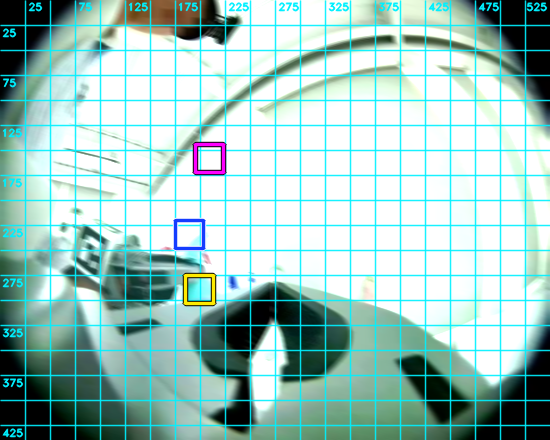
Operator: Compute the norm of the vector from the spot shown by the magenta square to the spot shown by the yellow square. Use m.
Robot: 1.487
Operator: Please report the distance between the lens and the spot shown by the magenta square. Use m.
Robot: 1.280
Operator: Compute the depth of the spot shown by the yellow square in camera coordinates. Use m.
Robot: 0.176
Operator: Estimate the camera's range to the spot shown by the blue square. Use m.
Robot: 1.290
